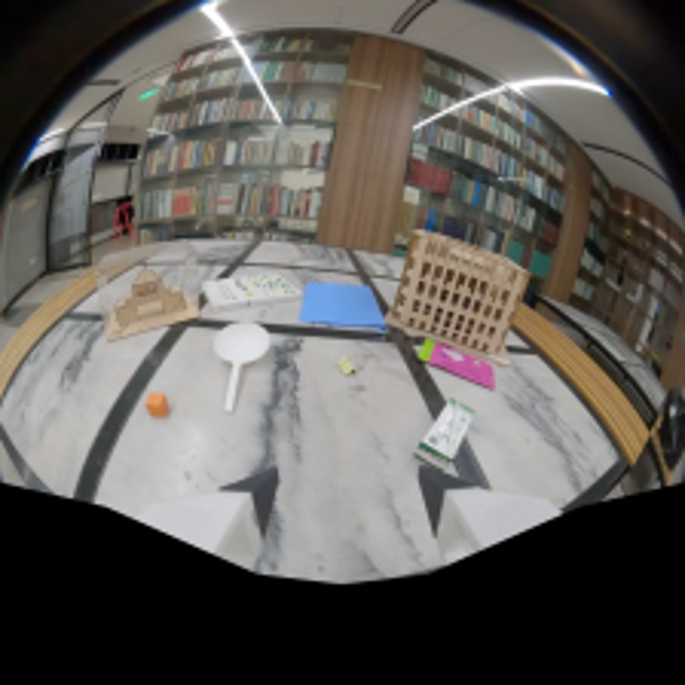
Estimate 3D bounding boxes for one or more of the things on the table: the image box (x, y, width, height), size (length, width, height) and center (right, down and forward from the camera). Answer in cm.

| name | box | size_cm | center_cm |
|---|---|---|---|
| orange cube | [147, 391, 21, 28] | [3.7, 2.5, 2.8] | [-29.5, 10.4, 34.3] |
| green and white packet | [416, 398, 58, 67] | [12.5, 5.6, 4.1] | [16.5, 15.2, 38.5] |

